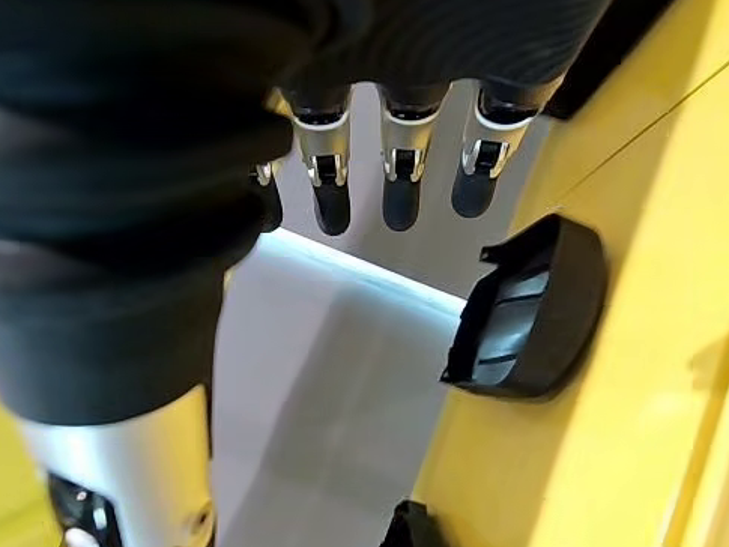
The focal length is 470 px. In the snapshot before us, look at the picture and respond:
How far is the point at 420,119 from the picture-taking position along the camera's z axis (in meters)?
0.149

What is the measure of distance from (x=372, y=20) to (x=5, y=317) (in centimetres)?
5.8

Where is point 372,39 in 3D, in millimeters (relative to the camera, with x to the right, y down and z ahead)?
(1, -37, 78)

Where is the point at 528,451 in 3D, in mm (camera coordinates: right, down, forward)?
(107, 117, 301)

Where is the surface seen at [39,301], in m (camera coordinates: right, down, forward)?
(-0.034, 0.003, 0.052)

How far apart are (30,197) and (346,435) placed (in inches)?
32.32

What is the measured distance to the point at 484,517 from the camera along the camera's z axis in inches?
12.71

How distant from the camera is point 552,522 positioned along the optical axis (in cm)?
24.2

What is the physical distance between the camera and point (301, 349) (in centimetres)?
84.7

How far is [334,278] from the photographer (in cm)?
87.1

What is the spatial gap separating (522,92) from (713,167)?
187 millimetres

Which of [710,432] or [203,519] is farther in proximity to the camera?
[710,432]

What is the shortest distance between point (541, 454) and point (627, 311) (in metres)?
0.101

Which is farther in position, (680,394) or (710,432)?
(680,394)

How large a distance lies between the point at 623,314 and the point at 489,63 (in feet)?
0.736

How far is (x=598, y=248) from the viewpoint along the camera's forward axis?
28.4 centimetres

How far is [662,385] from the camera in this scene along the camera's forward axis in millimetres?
205

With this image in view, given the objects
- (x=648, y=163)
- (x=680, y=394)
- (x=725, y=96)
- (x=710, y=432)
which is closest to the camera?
(x=710, y=432)

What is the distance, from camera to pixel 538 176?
57.6cm

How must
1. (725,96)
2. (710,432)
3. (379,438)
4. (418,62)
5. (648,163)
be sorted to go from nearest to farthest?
(418,62), (710,432), (725,96), (648,163), (379,438)

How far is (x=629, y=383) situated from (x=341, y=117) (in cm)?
18.8

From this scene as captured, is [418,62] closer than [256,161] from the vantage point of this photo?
No

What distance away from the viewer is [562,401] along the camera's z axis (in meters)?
0.284
